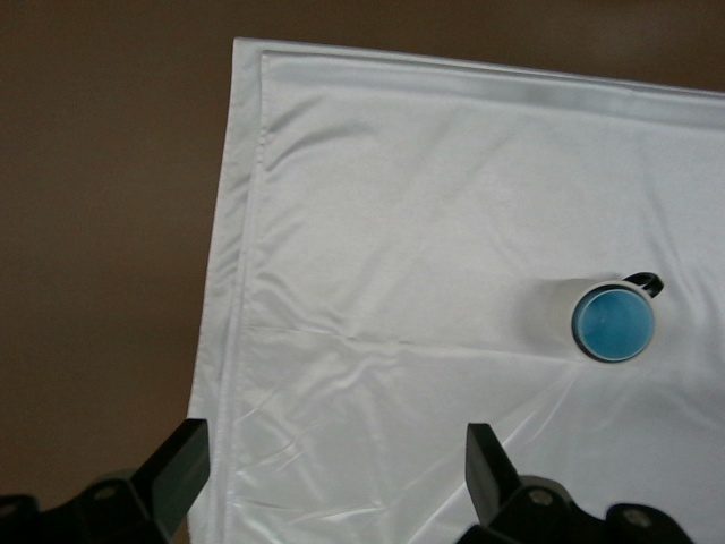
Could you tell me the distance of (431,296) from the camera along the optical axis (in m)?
0.56

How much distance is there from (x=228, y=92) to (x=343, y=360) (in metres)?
0.38

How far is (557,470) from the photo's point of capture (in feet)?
1.84

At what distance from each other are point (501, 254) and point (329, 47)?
34.1 cm

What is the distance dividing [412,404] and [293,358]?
167mm

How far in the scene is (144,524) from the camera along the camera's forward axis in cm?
8.8

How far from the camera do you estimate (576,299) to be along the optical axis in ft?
1.54

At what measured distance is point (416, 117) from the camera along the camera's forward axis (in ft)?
1.80

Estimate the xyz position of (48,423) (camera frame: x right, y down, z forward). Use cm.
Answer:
(-45.7, 21.0, 62.5)

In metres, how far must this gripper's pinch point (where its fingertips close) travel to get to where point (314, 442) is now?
0.46

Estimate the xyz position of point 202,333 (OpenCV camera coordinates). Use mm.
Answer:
(-222, 77, 594)

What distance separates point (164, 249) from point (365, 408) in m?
0.34

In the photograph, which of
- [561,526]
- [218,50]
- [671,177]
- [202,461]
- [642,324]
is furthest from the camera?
[218,50]

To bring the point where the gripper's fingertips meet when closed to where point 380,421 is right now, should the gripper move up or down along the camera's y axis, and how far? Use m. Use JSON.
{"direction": "down", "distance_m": 0.128}

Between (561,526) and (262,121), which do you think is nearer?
(561,526)

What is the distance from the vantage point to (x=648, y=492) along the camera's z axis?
552 millimetres

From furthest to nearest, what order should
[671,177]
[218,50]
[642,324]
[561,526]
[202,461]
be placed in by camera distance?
1. [218,50]
2. [671,177]
3. [642,324]
4. [202,461]
5. [561,526]

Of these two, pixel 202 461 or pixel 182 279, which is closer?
pixel 202 461

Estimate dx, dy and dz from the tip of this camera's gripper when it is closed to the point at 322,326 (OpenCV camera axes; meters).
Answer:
(-0.047, 0.003, 0.413)

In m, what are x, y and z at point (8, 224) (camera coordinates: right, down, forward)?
(-0.504, -0.073, 0.613)

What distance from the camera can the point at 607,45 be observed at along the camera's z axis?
20.66 inches

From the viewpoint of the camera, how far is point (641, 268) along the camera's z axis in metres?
0.54

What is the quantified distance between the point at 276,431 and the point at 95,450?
27.1cm

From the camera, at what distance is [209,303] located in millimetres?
591

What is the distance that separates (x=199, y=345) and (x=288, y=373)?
5.03 inches

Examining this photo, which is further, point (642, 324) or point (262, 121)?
point (262, 121)

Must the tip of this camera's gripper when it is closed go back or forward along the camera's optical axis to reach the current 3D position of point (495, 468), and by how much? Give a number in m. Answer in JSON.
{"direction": "back", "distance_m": 0.045}
